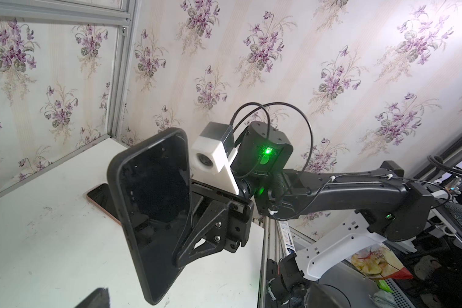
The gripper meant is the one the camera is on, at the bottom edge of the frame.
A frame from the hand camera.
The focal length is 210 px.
what sideways move puts the gripper in line with the black phone case at pixel (116, 177)? I need it in millimeters. Tell me briefly.
About 58 mm left, I think.
How far is the black phone case at pixel (116, 177) in front of your fingers, counting only the direction they point? I need it in millimeters. Tell me briefly.
The black phone case at pixel (116, 177): 50 mm.
